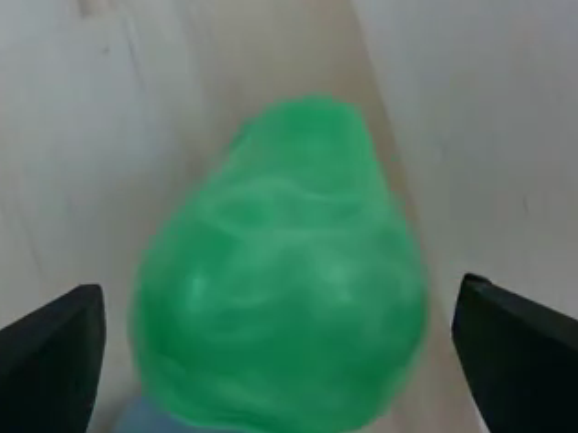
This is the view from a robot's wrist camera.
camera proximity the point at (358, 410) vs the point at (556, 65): the point at (358, 410)
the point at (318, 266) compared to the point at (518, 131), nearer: the point at (318, 266)
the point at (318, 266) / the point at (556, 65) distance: 6.7 cm
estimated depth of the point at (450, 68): 12.0 cm
